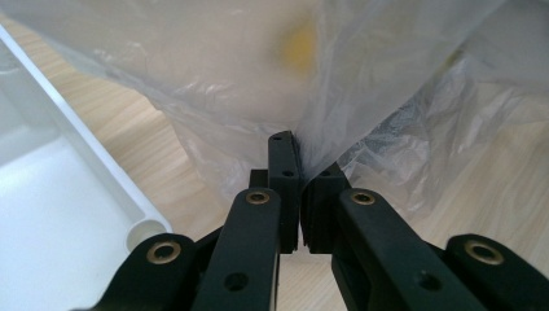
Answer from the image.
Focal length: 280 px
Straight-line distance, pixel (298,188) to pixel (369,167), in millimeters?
Approx. 171 millimeters.
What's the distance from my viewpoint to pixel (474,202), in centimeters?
Approx. 23.9 centimeters.
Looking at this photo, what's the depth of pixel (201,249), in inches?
Approx. 2.6 inches.
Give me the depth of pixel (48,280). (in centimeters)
Approx. 17.0 centimeters.
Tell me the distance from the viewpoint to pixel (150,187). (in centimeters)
Approx. 21.1 centimeters.
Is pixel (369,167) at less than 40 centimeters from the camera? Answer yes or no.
Yes.
